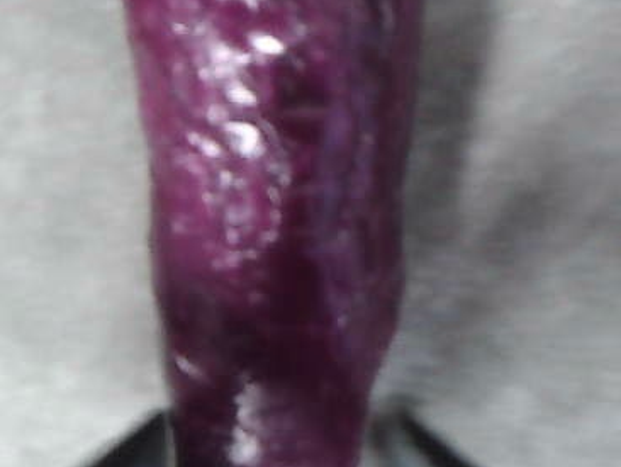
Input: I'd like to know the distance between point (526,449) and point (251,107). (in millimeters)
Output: 79
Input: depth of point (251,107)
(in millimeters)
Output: 89
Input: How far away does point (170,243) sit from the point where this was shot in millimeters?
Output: 101
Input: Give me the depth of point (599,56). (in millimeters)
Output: 118
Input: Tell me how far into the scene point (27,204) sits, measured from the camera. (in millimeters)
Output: 135
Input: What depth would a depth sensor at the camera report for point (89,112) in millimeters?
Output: 130
